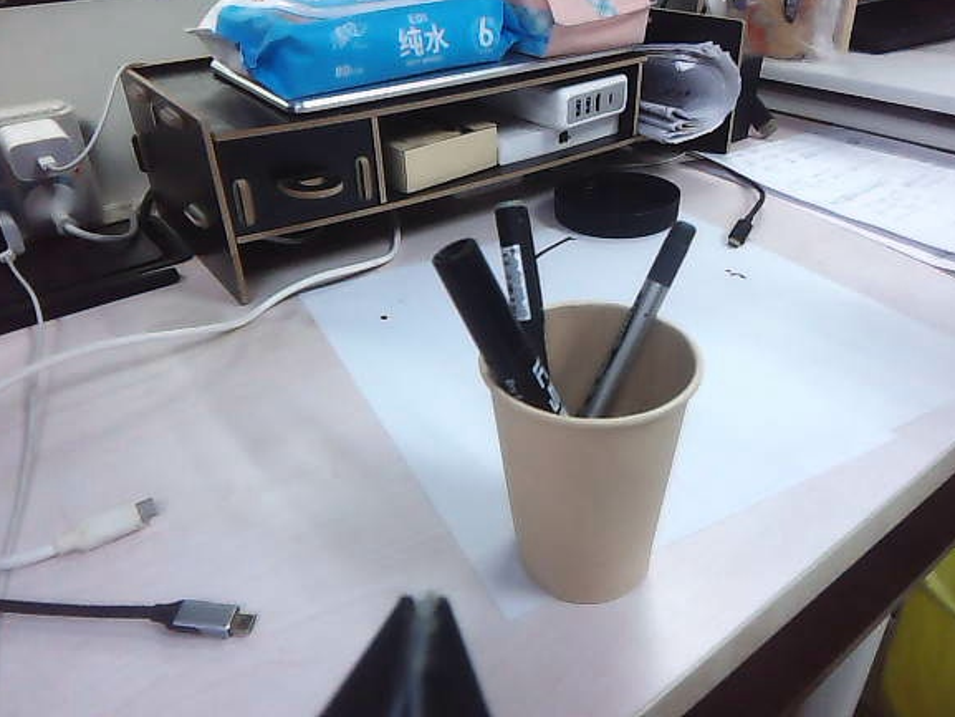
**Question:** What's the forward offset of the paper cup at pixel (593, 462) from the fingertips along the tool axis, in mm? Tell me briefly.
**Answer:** 119mm from the fingertips.

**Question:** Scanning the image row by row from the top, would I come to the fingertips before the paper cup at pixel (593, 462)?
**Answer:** No.

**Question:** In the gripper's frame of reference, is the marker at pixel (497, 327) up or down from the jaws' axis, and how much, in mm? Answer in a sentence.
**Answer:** For the arm to point straight at the marker at pixel (497, 327), its up/down shift in gripper coordinates is 35mm down.

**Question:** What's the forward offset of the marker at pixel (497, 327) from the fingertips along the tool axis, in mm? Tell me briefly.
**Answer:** 138mm from the fingertips.

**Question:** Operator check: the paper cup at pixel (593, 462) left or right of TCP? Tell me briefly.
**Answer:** Looks like right.

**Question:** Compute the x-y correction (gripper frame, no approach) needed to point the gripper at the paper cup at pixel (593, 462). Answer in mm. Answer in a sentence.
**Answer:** It's 37mm right and 73mm down in the gripper's frame.

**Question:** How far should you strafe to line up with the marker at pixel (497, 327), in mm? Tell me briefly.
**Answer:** Approximately 7mm right.

